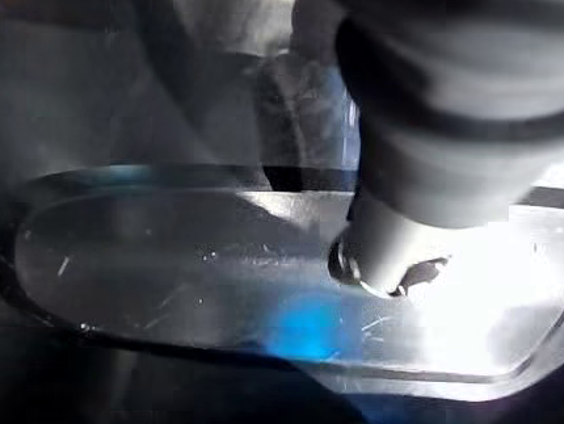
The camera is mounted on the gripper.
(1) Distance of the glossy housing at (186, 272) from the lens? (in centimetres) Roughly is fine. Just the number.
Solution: 13
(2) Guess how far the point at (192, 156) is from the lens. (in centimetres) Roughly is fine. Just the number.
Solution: 11
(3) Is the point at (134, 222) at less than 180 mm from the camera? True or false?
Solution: true
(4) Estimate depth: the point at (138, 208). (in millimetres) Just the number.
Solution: 117
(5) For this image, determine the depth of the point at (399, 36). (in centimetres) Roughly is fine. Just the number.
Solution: 4
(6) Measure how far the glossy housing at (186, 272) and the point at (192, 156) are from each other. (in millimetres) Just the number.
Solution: 40
